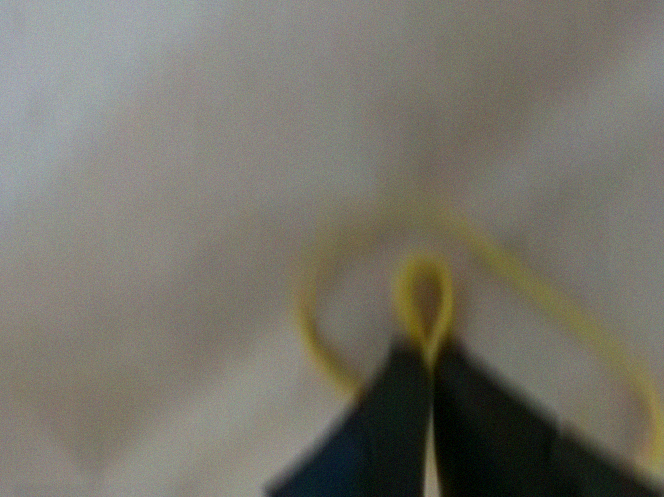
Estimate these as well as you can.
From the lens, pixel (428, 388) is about 87 millimetres away.
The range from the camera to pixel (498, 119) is 92 millimetres.
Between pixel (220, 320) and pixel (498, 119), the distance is 56 millimetres.
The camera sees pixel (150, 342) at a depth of 109 millimetres.
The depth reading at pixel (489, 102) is 91 millimetres.
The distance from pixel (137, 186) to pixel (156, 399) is 39 millimetres.
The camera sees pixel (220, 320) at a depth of 106 millimetres.
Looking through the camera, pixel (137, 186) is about 103 millimetres away.
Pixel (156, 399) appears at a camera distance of 111 millimetres.
